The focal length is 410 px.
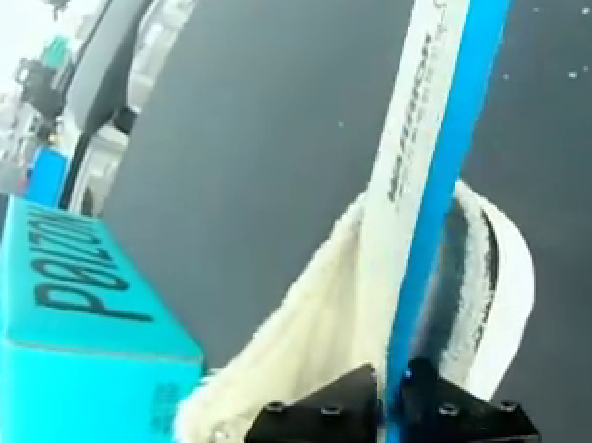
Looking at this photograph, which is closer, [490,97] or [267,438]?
[267,438]

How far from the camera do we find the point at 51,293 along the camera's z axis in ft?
0.909

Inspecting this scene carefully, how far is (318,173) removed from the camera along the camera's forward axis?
253mm

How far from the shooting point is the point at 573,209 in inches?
5.44

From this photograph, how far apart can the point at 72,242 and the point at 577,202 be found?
18.31 inches

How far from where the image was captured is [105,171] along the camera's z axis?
1.213m

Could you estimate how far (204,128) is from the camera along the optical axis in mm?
388

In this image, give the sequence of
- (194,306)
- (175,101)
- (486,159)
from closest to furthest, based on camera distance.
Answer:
(486,159), (194,306), (175,101)

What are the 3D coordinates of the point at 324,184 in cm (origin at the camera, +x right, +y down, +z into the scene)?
(1.7, -2.2, 24.6)

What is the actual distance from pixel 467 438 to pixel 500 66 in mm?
178

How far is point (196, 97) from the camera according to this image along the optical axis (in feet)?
1.405

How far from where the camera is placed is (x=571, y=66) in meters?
0.149

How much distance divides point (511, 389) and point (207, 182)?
289mm

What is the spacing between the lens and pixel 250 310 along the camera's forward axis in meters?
0.271

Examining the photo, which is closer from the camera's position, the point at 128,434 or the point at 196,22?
the point at 128,434

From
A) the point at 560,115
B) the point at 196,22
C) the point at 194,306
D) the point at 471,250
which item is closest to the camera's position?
the point at 471,250

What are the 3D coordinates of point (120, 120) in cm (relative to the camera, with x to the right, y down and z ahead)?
(-53.7, -29.3, 112.5)

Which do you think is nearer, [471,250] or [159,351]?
[471,250]

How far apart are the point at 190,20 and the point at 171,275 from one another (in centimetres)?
39.7

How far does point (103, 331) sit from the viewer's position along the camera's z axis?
26.4 centimetres

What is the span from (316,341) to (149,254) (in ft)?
1.081

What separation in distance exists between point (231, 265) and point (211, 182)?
0.284ft

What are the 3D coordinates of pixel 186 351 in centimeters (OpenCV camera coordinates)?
(-8.6, 9.6, 29.2)
